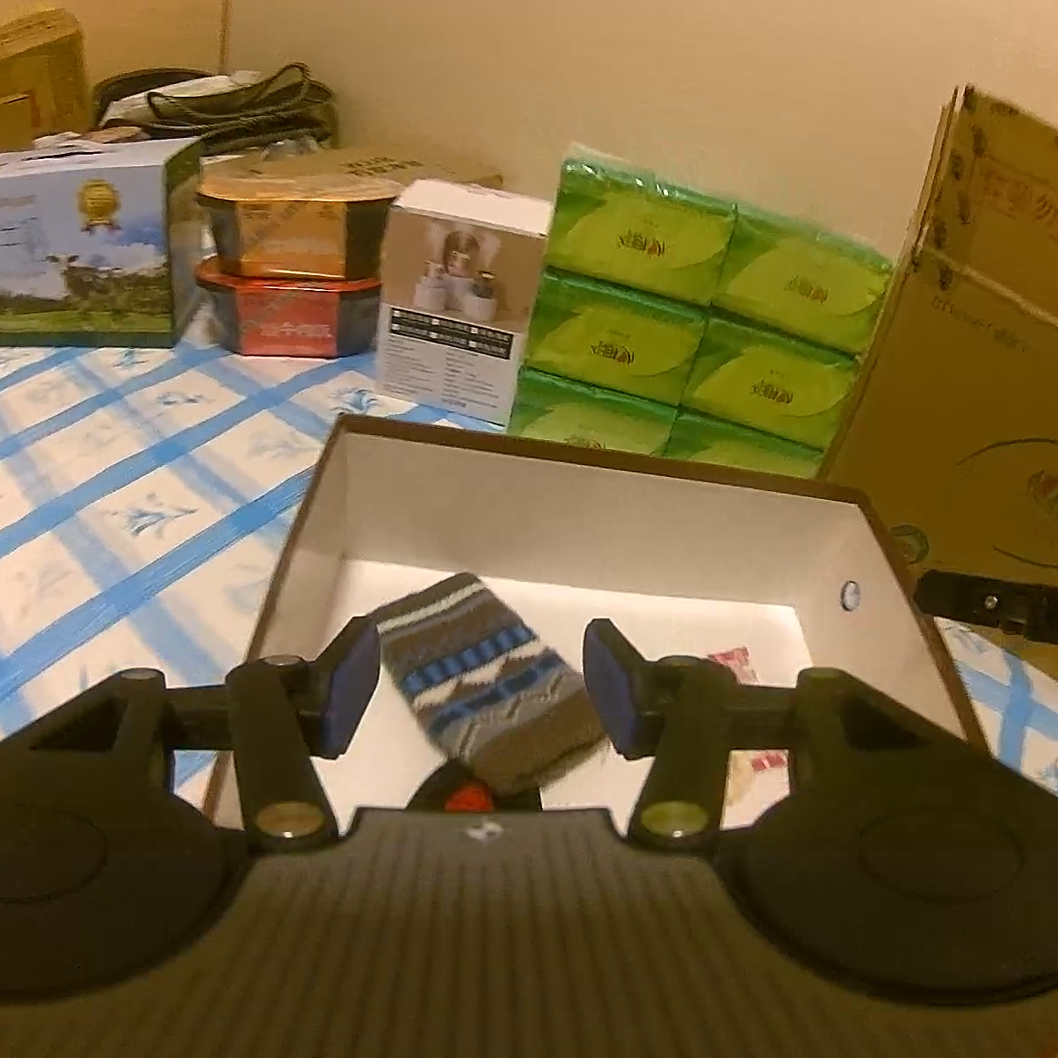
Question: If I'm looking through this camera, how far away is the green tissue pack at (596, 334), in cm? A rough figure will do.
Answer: ~49 cm.

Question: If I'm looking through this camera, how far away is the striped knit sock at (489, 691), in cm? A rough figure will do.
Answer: ~34 cm.

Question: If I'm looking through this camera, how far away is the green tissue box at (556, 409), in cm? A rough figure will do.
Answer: ~53 cm.

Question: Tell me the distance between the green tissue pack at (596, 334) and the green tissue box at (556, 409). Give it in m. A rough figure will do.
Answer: ~0.07 m.

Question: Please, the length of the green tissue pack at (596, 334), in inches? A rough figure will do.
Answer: ~5 in.

